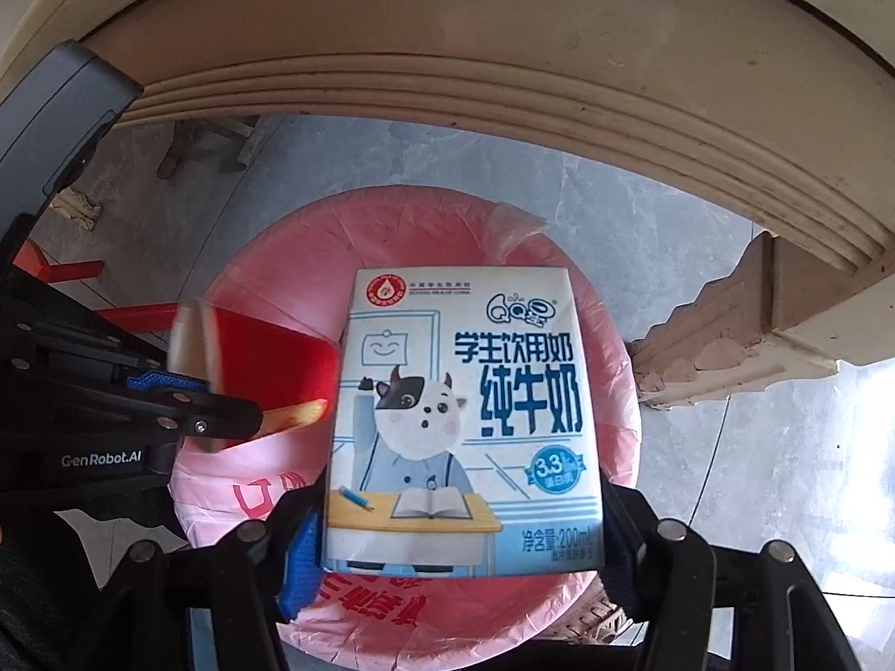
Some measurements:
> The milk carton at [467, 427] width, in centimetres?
It's about 6 cm across.
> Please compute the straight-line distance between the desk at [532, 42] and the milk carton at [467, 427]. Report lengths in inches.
Close to 4 in.
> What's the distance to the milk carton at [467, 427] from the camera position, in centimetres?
9 cm, roughly.
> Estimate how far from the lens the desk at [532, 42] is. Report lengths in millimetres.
Somewhere near 74 mm.
